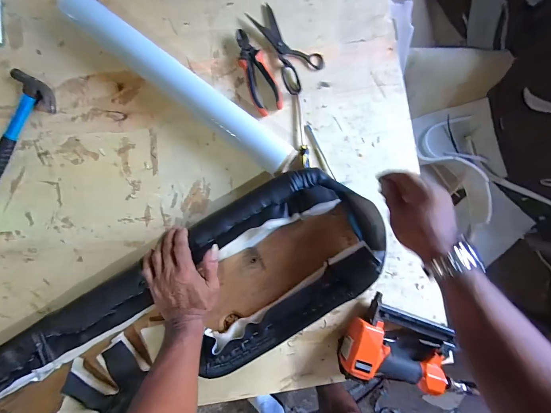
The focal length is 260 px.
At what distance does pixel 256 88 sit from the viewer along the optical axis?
527 millimetres

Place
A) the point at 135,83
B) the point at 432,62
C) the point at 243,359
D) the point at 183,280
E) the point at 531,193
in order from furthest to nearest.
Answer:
the point at 531,193 > the point at 432,62 > the point at 135,83 > the point at 243,359 > the point at 183,280

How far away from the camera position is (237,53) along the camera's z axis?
530 millimetres

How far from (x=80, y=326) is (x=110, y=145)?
341 millimetres

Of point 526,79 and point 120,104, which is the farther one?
point 526,79

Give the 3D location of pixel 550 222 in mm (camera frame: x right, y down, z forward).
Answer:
(1009, 58, 960)

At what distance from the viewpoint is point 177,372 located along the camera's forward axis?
1.070 feet

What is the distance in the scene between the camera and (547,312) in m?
0.979

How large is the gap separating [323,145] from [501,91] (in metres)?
0.893

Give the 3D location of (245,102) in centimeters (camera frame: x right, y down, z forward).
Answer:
(-6.0, -21.2, 53.0)

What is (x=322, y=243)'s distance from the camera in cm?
43.7

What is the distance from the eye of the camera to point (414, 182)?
0.339 meters

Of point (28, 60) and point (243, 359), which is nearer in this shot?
point (243, 359)

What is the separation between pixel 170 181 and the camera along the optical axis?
534 mm

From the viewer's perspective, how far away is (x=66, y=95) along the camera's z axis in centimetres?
52.4

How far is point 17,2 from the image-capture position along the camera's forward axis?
1.724ft

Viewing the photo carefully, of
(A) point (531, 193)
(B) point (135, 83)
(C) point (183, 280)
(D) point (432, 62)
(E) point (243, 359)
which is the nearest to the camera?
(C) point (183, 280)

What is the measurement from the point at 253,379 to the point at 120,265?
36.3 cm

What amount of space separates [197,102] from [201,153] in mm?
96

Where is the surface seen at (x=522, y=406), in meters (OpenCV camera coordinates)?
(0.240, 0.194, 0.254)

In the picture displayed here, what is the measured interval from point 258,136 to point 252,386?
510 millimetres

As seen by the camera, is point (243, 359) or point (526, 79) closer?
point (243, 359)

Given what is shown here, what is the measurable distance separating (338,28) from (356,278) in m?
0.488
